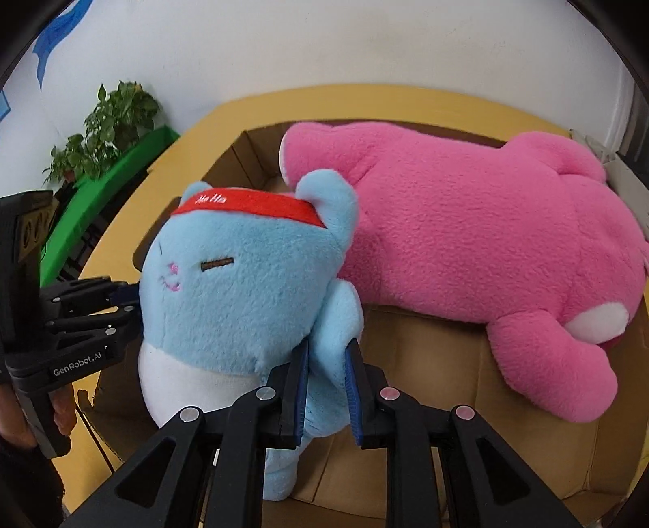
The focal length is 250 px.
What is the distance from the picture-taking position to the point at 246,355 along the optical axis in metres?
0.100

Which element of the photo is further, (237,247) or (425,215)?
(425,215)

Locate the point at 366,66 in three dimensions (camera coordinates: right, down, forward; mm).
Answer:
(116, -538, 455)

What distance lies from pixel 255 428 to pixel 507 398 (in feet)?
0.595

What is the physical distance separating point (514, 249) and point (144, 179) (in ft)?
3.759

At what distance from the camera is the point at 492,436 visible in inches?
1.92

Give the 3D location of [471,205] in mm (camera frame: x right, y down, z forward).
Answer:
(81, -40, 113)

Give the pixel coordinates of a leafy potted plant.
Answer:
[106,126]

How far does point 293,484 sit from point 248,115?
26.57 inches

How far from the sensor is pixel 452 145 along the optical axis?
128 millimetres

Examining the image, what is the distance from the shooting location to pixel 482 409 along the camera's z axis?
13.6 centimetres

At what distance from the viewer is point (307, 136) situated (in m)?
0.166

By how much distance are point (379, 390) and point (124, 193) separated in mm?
1096

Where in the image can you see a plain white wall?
[324, 44]

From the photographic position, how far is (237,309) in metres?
0.098

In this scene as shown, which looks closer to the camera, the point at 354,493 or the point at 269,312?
the point at 269,312

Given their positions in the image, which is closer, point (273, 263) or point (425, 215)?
point (273, 263)

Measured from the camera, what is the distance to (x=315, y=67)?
49.1 centimetres

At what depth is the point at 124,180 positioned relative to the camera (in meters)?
0.692
